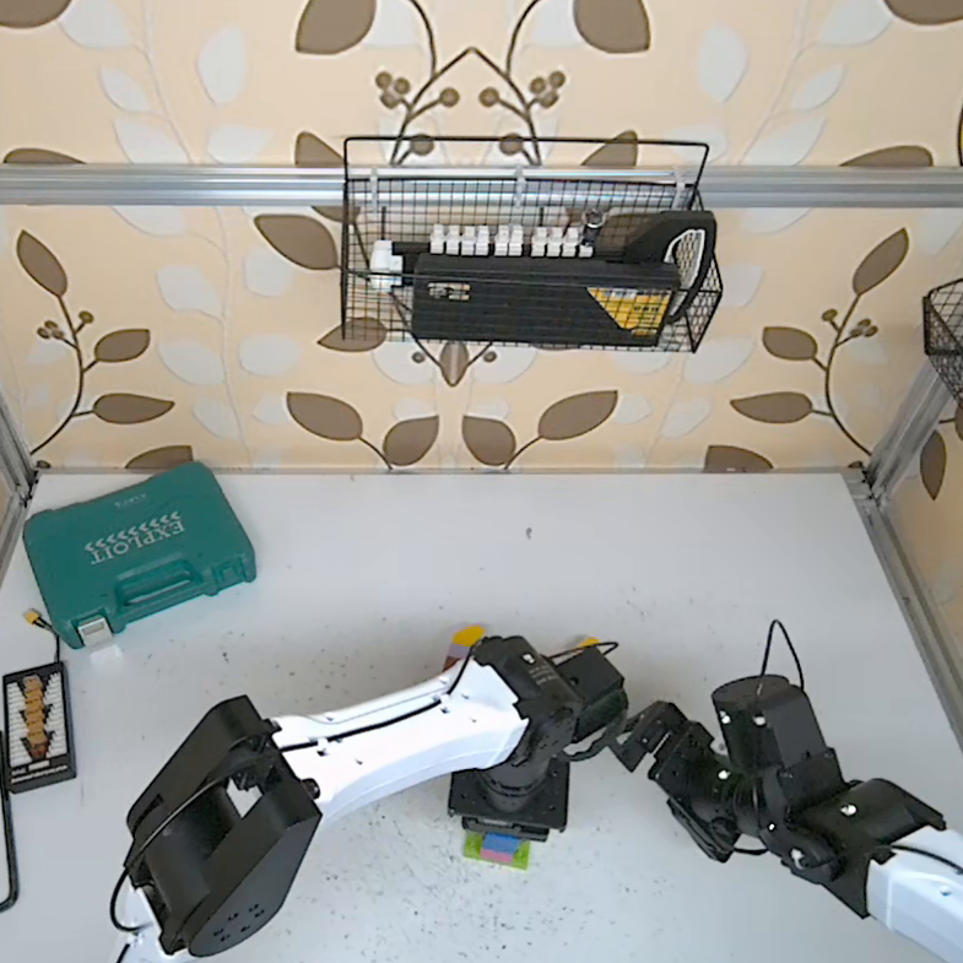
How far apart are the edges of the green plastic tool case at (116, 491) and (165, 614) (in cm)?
18.0
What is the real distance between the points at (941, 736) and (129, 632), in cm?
92.2
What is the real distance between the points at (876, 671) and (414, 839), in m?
0.57
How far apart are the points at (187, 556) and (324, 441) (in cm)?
26.6
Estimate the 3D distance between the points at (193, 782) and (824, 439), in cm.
102.4
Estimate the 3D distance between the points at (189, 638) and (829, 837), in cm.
71.7
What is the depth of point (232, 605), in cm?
110.1
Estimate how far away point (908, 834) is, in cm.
57.6
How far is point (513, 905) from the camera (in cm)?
86.9
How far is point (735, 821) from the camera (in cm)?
70.0
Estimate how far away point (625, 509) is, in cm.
120.2
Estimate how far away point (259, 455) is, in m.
1.24
